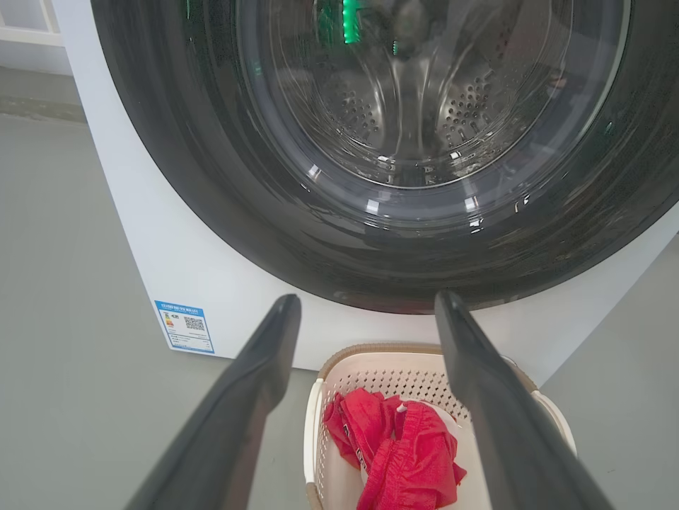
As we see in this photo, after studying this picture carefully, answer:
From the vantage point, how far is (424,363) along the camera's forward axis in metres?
0.43

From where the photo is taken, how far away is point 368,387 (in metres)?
0.45

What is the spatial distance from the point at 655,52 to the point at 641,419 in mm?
607

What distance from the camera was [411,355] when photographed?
426 mm

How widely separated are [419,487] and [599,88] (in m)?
0.39

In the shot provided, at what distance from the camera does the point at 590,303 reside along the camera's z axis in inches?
13.31

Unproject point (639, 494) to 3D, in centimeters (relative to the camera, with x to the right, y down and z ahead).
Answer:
(42.6, 34.3, 45.3)

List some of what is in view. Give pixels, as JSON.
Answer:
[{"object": "door", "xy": [367, 302]}, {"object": "white washing machine", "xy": [126, 212]}]

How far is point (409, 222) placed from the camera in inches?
13.31

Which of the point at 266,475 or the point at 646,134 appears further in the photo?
the point at 266,475

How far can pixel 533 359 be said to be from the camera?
1.364 ft

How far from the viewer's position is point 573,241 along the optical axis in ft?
0.99

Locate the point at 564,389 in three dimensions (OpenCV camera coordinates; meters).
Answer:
(0.382, 0.230, 0.562)

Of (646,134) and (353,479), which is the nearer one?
(646,134)

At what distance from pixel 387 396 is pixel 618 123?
1.281 ft

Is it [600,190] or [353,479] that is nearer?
[600,190]

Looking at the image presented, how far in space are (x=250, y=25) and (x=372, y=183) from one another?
15.9 centimetres

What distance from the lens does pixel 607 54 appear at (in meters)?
0.23
